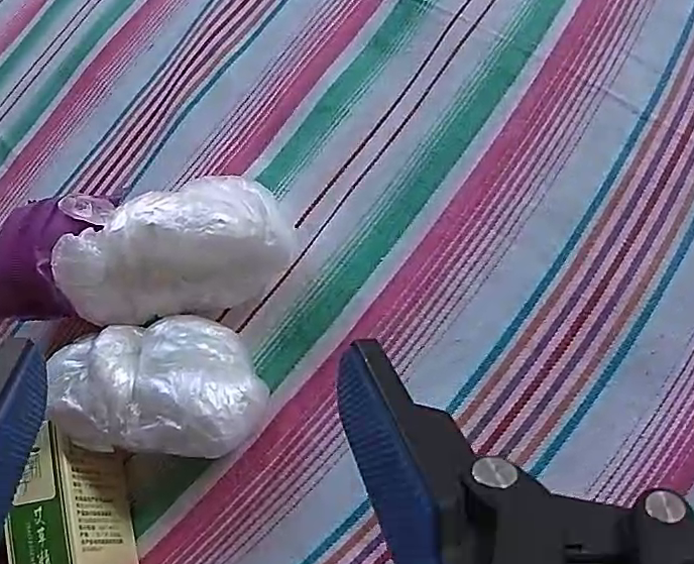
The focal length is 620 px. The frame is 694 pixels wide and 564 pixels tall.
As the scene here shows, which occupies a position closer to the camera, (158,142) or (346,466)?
(346,466)

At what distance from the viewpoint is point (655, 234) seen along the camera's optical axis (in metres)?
0.169

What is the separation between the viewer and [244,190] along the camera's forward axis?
179 mm

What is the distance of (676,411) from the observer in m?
0.153

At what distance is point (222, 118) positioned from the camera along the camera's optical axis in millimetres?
229

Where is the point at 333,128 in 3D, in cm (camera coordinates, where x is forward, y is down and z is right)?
(21.2, -5.3, -0.4)

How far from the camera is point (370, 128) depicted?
8.22 inches

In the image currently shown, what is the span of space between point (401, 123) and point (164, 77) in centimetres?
10.8

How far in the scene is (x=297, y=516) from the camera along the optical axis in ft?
0.577

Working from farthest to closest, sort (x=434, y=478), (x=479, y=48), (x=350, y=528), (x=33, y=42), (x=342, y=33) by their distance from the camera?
(x=33, y=42), (x=342, y=33), (x=479, y=48), (x=350, y=528), (x=434, y=478)

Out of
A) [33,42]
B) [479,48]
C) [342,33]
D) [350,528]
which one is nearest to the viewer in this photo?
[350,528]

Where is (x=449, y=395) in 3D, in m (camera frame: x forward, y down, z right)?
(0.175, 0.032, 0.030)

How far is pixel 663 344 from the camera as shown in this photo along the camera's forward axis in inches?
6.30

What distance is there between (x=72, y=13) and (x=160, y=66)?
81mm

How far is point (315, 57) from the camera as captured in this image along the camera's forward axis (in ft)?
0.735

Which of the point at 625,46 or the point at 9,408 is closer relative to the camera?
the point at 9,408

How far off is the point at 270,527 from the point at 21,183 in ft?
0.619

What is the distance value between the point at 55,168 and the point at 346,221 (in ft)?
0.454

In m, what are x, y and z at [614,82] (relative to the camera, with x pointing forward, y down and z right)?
(0.186, -0.061, 0.092)

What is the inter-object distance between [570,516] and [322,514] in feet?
0.334

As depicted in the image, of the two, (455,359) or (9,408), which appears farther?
(455,359)

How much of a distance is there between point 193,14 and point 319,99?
0.268ft

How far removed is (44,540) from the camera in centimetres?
16.2
